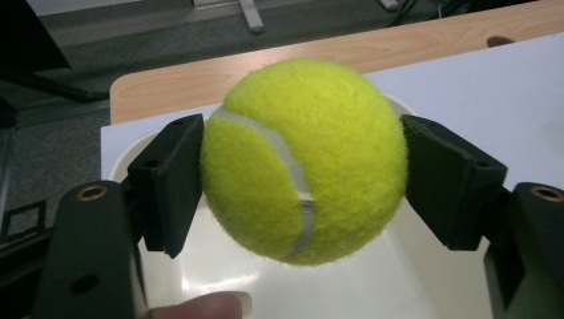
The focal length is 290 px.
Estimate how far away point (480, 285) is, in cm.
17.2
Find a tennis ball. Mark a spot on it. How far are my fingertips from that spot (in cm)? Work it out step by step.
Where the fingertips would meet: pixel (294, 147), depth: about 10.8 cm
Tennis ball: pixel (303, 158), depth: about 6.2 cm
Forward = object depth - fingertip depth = 6.2 - 10.8 = -4.6 cm
Right of the fingertips: about 0.0 cm
Down from the fingertips: about 0.4 cm
Straight-line distance = sqrt(forward^2 + right^2 + down^2) = sqrt((-4.6)^2 + 0.0^2 + 0.4^2) = 4.6 cm
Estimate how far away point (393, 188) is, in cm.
7.1
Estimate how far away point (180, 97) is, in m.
0.351
